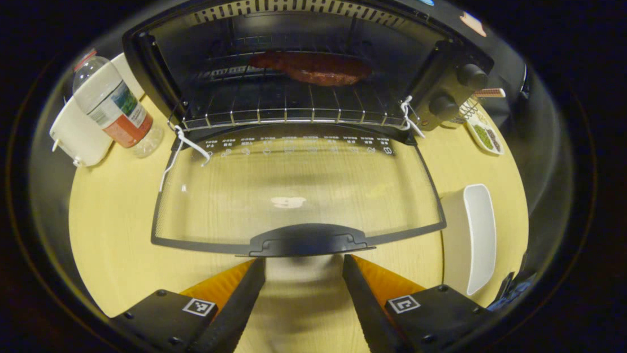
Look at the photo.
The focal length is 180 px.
1. From the camera, how far is the surface at 175,171, in cm?
Seen from the camera, the surface at 175,171 lies at a depth of 15.5 centimetres.
2. How far back from the lens is the surface at 444,173, in cm?
The depth at the surface at 444,173 is 20.5 centimetres.
3. Which is nearer to us in this shot, the surface at 404,291 or the surface at 433,269?
Comparing the surface at 404,291 with the surface at 433,269, the nearer to the camera is the surface at 404,291.
4. If I'm looking through this camera, how far away is the surface at 192,131, in cm?
The surface at 192,131 lies at roughly 15.1 centimetres from the camera.
5. Work out how far the surface at 332,139 is from the camera's viewpoint. Measure in cm.
The surface at 332,139 lies at roughly 19.6 centimetres from the camera.
6. How much distance separates the camera from the surface at 385,174, in cm?
The estimated depth of the surface at 385,174 from the camera is 18.7 centimetres.
7. What's the distance between the surface at 192,131 and the surface at 433,269, in cm?
The real-world distance between the surface at 192,131 and the surface at 433,269 is approximately 31.1 centimetres.
